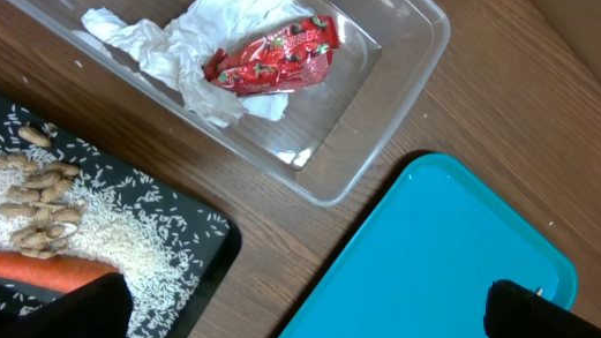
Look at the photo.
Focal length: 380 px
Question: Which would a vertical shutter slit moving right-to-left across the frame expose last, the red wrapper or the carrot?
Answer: the carrot

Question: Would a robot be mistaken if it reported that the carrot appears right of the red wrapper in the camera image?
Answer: yes

